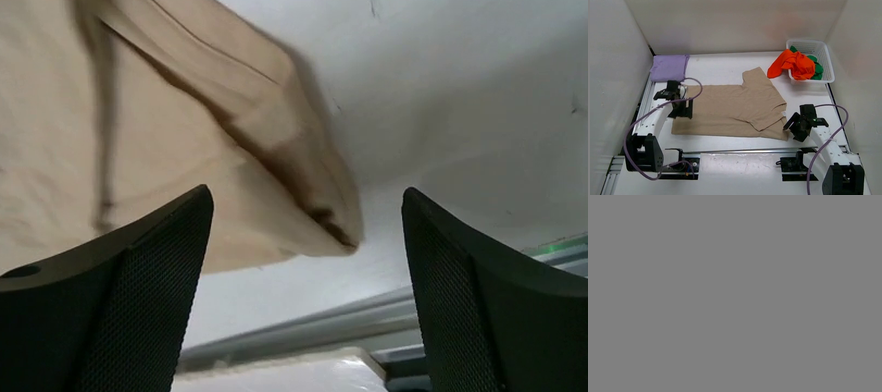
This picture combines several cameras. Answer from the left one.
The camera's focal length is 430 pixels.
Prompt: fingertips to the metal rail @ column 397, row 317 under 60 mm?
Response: nope

